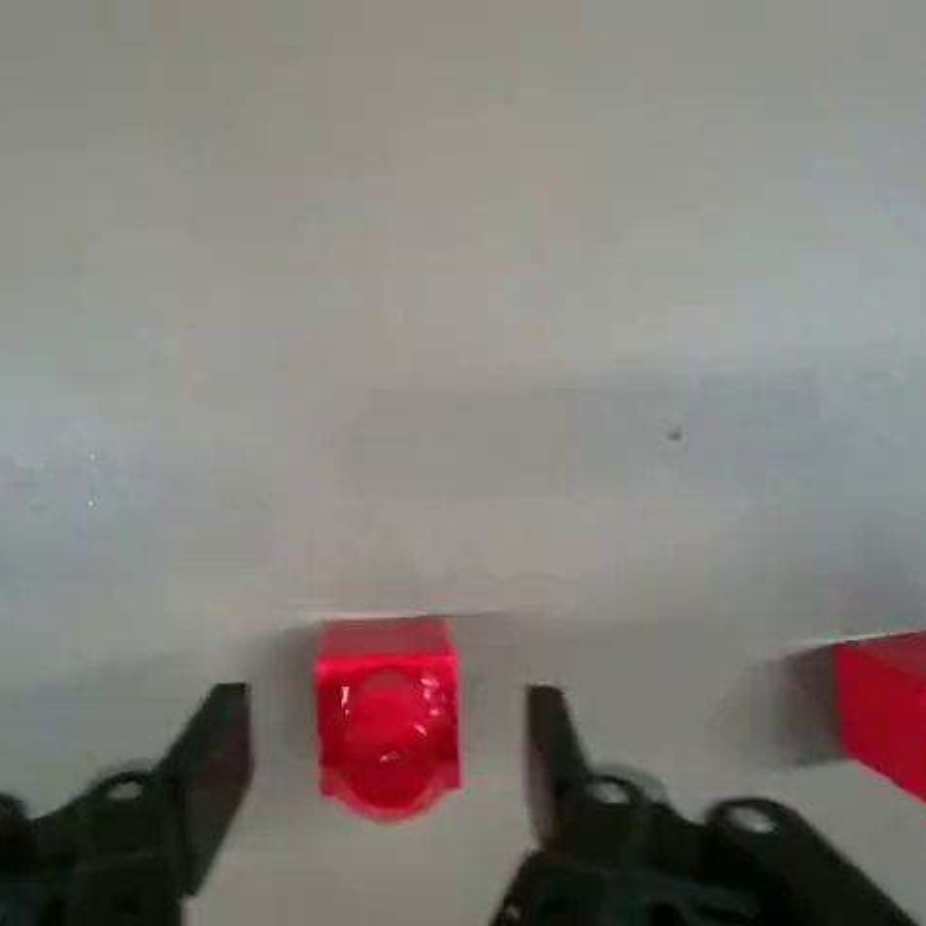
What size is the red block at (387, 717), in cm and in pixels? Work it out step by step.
Physical span ≈ 4.8 cm
Opposite edges: (383, 620), (392, 818)
Span in the image = sqrt((392 - 383)^2 + (818 - 620)^2) = 198 px
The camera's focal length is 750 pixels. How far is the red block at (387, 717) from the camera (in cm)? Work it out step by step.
Distance = focal length * physical span / span in the image = 750 * 4.8 / 198 = 18.2 cm
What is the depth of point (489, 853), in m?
0.204
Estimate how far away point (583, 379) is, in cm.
20.2
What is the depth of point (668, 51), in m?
0.202
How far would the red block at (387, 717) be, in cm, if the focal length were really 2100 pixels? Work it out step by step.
Distance = focal length * physical span / span in the image = 2100 * 4.8 / 198 = 50.9 cm
